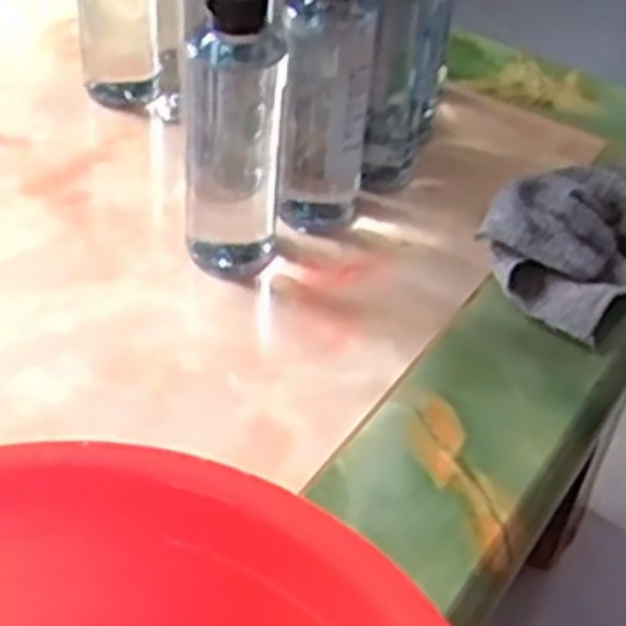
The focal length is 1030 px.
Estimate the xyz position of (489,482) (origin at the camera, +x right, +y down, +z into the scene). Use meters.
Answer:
(0.089, 0.085, 0.523)

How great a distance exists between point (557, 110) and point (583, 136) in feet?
0.131

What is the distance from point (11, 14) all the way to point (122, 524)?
572 mm

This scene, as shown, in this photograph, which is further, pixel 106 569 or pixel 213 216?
pixel 213 216

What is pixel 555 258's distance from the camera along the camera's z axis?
2.035 feet

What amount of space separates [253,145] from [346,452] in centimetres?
17.7

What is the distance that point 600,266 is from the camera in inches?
24.56

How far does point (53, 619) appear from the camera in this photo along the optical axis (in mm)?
407

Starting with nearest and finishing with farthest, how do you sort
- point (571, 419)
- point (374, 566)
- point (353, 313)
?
point (374, 566) → point (571, 419) → point (353, 313)

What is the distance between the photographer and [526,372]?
1.906ft

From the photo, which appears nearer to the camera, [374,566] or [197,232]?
[374,566]

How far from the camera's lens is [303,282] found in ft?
2.064

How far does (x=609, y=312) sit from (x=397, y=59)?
202 mm

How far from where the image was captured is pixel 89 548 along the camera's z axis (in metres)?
0.403

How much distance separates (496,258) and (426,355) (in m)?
0.094

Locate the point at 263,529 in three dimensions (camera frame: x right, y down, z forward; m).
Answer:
(-0.019, 0.081, 0.386)

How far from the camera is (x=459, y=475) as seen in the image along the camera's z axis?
529 mm

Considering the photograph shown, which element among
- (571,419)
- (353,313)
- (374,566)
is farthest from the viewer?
(353,313)

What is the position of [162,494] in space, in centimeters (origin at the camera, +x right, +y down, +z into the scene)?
(-5.8, 7.0, 39.5)

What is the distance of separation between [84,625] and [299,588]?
91 millimetres

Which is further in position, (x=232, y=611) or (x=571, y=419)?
(x=571, y=419)

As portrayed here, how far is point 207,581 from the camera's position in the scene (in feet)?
1.314

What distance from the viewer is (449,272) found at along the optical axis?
0.643 metres
